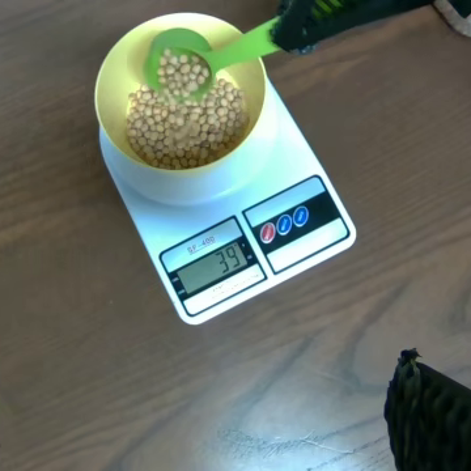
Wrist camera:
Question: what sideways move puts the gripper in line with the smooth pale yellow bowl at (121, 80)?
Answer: 5 centimetres left

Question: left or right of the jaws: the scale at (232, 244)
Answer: right

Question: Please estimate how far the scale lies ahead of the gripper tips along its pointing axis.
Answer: approx. 22 centimetres

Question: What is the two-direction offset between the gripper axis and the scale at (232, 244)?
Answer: 3 centimetres right, 8 centimetres down

